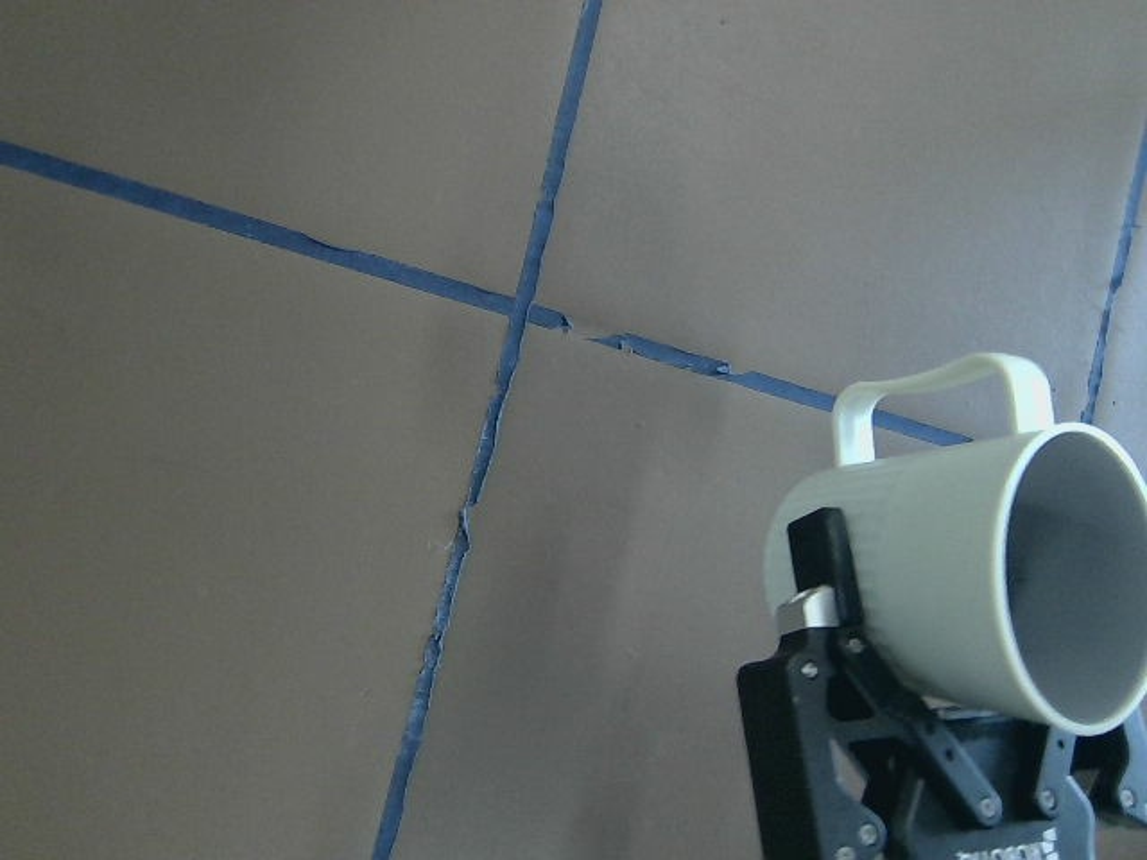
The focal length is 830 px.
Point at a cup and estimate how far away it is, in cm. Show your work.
Position in the image: (1000, 547)
Edge pixels: (916, 688), (1055, 425)
Size in the image = √((1055 - 916)² + (688 - 425)²) = 297 px
Physical size ≈ 8.3 cm
Depth = focal length · physical size / size in the image = 830 · 8.3 / 297 = 23.2 cm
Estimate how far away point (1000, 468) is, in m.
0.224
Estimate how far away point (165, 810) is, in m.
0.384
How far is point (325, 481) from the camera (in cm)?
40.1
